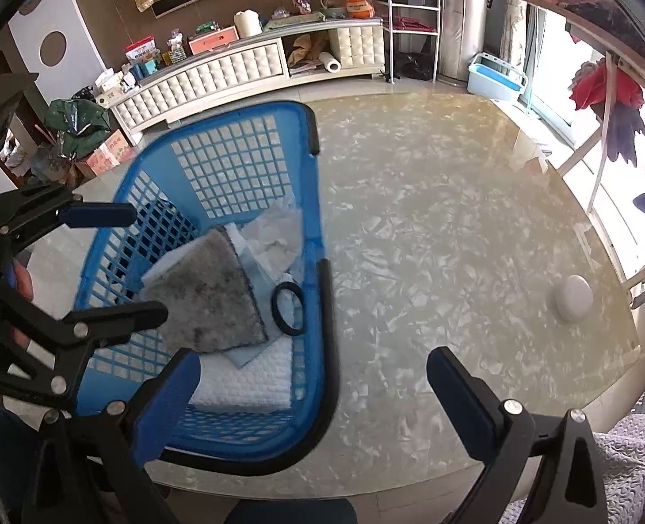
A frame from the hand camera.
The spot at 184,254 lies at roughly 0.195 m from the camera.
The segment joining the spot at 427,101 and the spot at 279,88 has a length of 1.260 m.
Of the spot at 499,223 and the spot at 161,395, the more distant from the viewpoint is the spot at 499,223.
The Euclidean distance from the spot at 161,395 to the spot at 291,458 measures 0.053 m.
The spot at 291,458 is at a depth of 0.082 m.
In this image, the depth of the spot at 279,88 is roughly 1.363 m.
A straight line from the spot at 499,223 to the spot at 184,254 would be 0.341 m long.
Along the camera's viewing axis, the spot at 427,101 is 0.437 m out.
